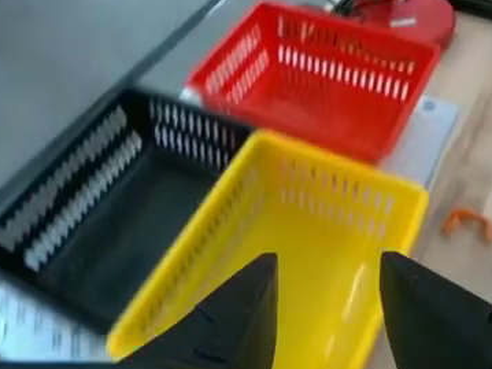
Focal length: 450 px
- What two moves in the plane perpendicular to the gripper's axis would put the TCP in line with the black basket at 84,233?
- left by 15.4cm / down by 7.7cm
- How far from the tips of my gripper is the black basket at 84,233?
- approximately 25.0cm
